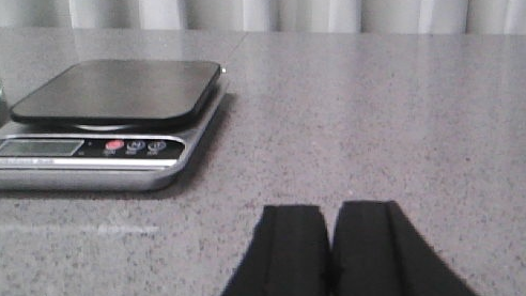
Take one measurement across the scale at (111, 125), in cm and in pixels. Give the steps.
Actual span ~ 15.1 cm
Edge pixels: (3, 125), (207, 125)
Span in the image = 207 - 3 = 204 px
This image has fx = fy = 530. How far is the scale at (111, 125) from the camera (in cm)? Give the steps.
Depth = focal length * actual span / span in the image = 530 * 15.1 / 204 = 39.2 cm
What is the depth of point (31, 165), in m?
0.34
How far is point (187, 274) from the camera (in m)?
0.27
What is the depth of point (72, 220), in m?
0.32
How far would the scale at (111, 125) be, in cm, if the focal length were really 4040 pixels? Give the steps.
Depth = focal length * actual span / span in the image = 4040 * 15.1 / 204 = 299.0 cm
